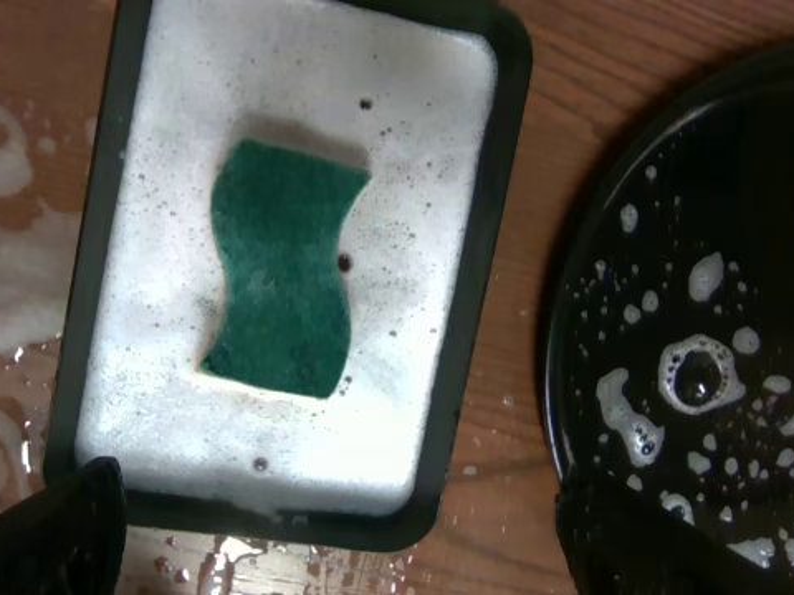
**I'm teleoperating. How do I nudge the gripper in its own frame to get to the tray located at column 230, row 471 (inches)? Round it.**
Go 2 inches left, 5 inches down and 5 inches forward.

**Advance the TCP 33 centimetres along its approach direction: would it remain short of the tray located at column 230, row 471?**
No.

